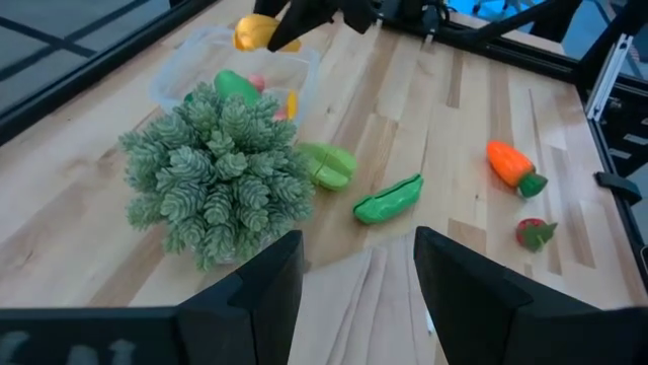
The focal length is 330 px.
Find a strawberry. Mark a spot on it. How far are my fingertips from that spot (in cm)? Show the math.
Where the fingertips would meet: pixel (357, 243), depth ≈ 11.0 cm
Strawberry: pixel (534, 232), depth ≈ 36.5 cm
Ahead = object depth - fingertip depth = 36.5 - 11.0 = 25.5 cm
Right of the fingertips ≈ 22.1 cm
Down from the fingertips ≈ 3.3 cm
Straight-line distance = sqrt(ahead^2 + right^2 + down^2) = sqrt(25.5^2 + 22.1^2 + 3.3^2) = 33.9 cm
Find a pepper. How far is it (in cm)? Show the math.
Location: (379, 207)
Edge pixels: (385, 188), (396, 214)
Apparent span = sqrt((396 - 385)^2 + (214 - 188)^2) = 28 px
True span ≈ 3.1 cm
Depth = focal length * true span / apparent span = 330 * 3.1 / 28 = 36.5 cm
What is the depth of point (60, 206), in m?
0.319
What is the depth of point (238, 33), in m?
0.337
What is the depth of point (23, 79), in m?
1.610
